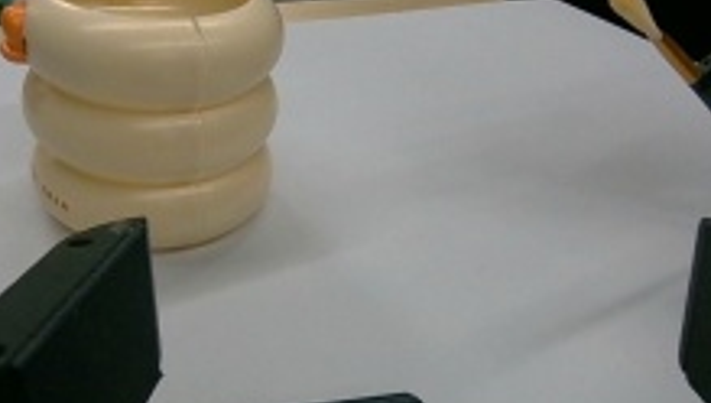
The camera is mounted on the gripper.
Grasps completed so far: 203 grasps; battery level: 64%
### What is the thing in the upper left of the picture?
It is a shiny cream-coloured container-like object with rounded, bulging sides.

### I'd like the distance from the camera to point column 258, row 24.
27.0cm.

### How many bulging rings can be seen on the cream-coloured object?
Three bulging rings can be seen.

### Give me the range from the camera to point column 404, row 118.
43.7cm.

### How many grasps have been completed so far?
203 grasps have been completed so far.

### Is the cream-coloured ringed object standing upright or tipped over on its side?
It is standing upright.

